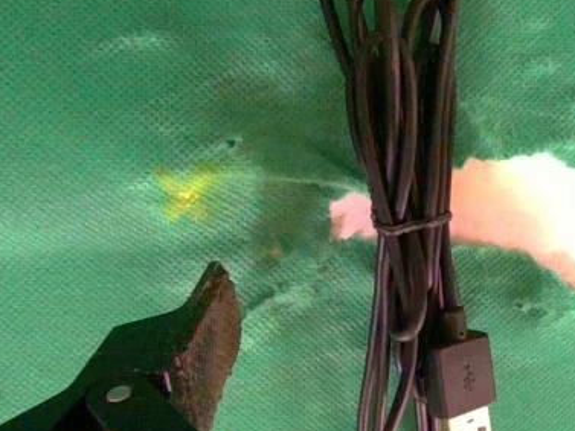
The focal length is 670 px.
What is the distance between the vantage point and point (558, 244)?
16.4cm

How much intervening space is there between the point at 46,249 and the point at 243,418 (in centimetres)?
6.3

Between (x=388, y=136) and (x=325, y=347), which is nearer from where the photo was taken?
(x=388, y=136)

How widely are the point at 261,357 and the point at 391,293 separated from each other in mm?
39

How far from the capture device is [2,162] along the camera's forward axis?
6.51 inches

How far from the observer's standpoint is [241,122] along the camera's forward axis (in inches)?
6.36

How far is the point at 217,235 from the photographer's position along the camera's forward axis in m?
0.167

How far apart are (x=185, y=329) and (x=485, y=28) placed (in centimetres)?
9.8

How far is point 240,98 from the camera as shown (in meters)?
0.160

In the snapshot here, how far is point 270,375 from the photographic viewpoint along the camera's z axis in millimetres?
173

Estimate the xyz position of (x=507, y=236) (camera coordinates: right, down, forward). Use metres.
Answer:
(0.056, 0.005, 0.164)

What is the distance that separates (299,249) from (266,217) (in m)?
0.011

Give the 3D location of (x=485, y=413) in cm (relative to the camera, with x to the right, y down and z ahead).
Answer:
(4.8, 4.9, 15.5)

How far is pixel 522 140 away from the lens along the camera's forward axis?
15.9cm

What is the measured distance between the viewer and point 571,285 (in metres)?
0.166

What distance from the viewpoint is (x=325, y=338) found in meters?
0.171

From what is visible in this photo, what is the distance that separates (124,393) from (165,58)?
0.084 meters

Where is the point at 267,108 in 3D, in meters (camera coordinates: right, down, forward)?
(-0.004, -0.025, 0.161)

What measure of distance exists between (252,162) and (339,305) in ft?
0.137
